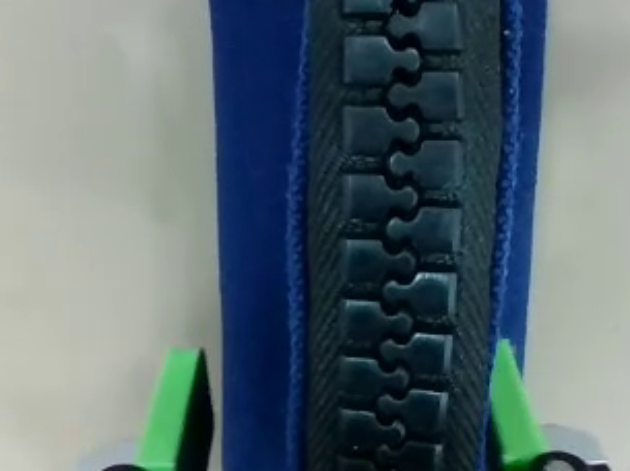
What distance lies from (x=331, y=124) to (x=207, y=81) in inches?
4.07

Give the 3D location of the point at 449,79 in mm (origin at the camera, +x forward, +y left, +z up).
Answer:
(82, -15, 17)

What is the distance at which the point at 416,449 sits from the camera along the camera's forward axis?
0.090 meters

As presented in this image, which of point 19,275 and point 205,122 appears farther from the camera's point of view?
point 19,275

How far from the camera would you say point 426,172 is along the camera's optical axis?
0.273ft

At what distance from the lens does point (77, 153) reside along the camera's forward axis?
0.623 feet

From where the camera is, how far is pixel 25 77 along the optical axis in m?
0.185

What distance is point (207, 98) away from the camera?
18.1 cm

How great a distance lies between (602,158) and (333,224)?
0.372ft

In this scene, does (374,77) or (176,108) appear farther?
(176,108)

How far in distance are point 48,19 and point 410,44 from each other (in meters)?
0.130

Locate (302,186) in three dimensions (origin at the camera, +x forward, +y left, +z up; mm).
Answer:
(88, 1, 6)

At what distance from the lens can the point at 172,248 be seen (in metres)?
0.196

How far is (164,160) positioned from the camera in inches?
7.39

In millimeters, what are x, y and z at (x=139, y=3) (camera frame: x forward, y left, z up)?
(175, 43, 56)

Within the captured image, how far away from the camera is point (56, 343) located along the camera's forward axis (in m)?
0.211

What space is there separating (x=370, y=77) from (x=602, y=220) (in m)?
0.118

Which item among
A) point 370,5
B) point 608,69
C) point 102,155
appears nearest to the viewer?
point 370,5

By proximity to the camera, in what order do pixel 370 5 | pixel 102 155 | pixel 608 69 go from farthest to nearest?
pixel 102 155, pixel 608 69, pixel 370 5

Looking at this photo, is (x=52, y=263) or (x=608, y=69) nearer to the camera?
(x=608, y=69)

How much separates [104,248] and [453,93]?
138 millimetres

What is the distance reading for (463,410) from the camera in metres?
0.090
